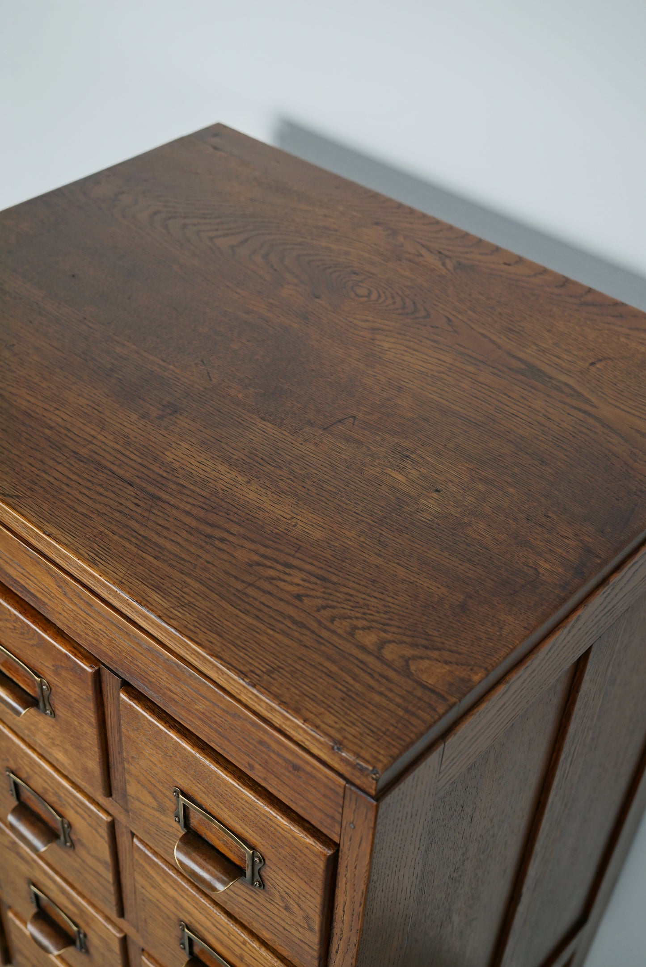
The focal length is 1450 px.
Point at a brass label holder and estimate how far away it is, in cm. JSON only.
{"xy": [222, 829], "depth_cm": 73.8}
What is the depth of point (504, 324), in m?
0.891
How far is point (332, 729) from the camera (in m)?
0.653
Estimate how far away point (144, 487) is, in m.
0.759
